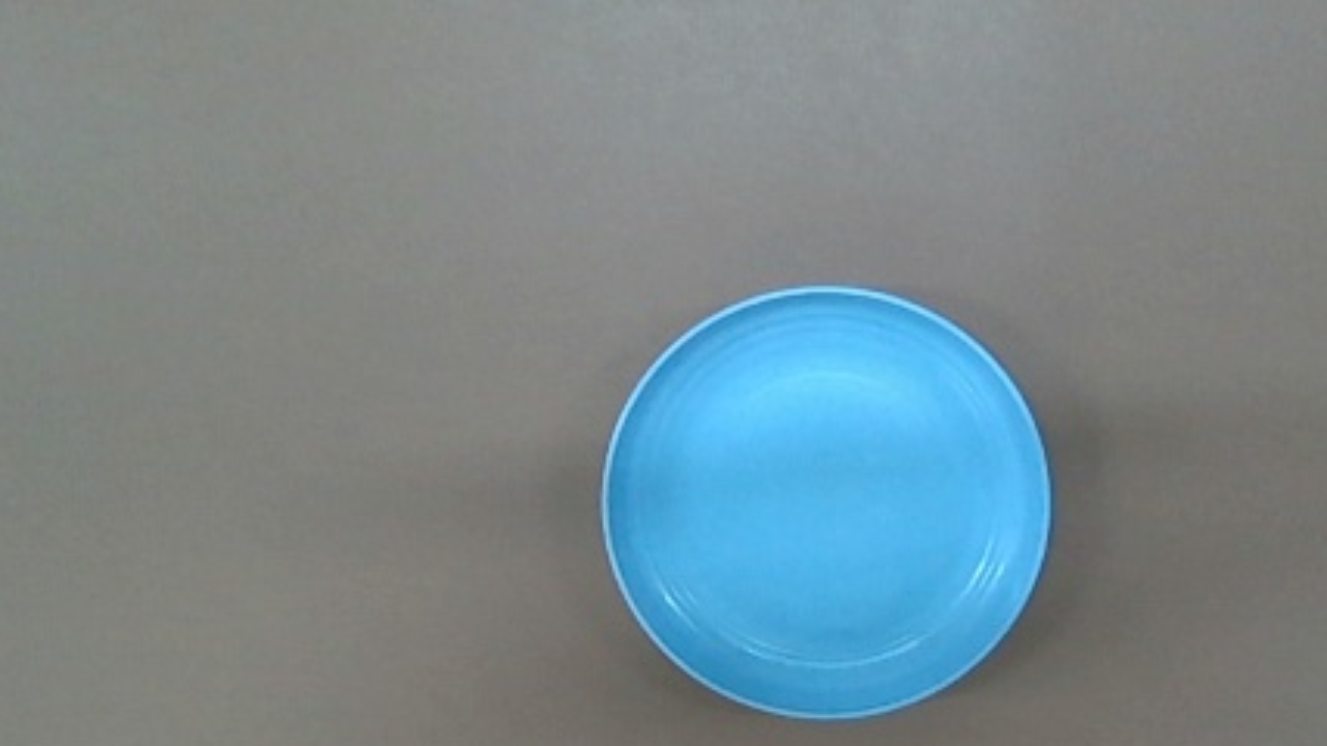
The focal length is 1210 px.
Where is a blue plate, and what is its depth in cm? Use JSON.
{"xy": [825, 495], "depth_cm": 54.7}
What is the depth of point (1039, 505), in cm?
52.7
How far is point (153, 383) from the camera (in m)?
0.546
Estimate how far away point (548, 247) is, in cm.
52.4
